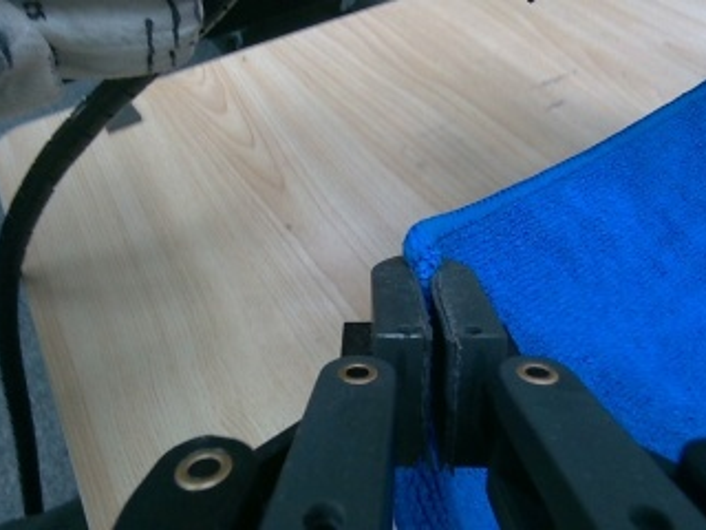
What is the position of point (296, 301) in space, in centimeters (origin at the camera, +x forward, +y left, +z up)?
(21.3, 2.4, -1.6)

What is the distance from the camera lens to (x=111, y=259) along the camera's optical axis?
23.2 centimetres

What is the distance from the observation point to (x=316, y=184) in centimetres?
25.7

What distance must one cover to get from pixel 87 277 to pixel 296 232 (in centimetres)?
9.8

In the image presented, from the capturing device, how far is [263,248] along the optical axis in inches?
9.14

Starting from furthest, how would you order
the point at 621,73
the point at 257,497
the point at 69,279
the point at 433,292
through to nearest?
the point at 621,73
the point at 69,279
the point at 433,292
the point at 257,497

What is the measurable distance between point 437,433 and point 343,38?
0.326m

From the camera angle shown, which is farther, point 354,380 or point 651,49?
point 651,49

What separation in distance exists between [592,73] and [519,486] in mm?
319

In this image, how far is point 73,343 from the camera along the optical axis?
0.206m

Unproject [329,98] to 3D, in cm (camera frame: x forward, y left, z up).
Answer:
(30.2, 1.4, 10.5)

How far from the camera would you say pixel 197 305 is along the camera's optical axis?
0.214 meters

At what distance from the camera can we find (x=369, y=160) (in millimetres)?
266

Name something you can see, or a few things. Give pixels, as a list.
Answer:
- black cable (14,288)

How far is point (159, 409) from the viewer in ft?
0.613

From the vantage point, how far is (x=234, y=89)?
0.313 meters

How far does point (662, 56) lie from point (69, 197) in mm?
380

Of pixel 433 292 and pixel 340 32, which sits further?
pixel 340 32
